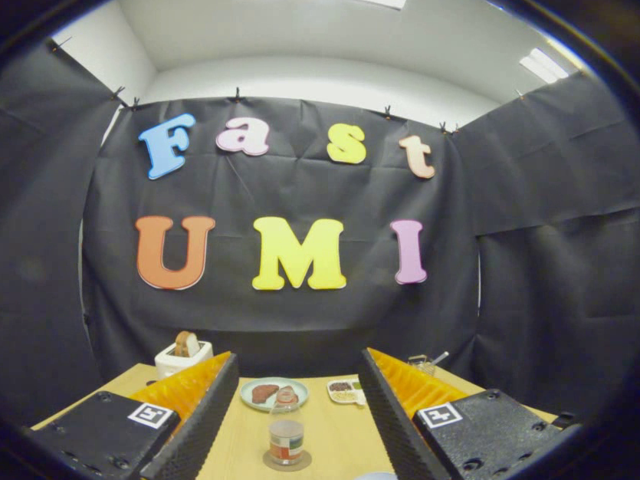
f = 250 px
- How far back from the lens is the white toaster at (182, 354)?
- about 523 mm
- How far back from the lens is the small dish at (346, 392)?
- about 610 mm
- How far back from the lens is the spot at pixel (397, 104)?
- about 1341 mm
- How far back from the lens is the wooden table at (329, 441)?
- about 373 mm
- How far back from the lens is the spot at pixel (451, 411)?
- about 60 mm
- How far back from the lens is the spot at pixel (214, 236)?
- about 844 mm
